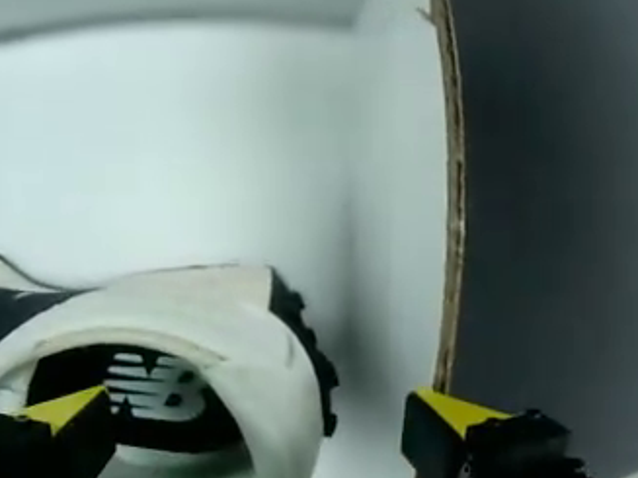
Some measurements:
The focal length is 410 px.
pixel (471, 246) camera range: 0.221m.
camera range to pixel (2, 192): 0.179m.
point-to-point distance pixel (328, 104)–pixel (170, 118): 0.081m.
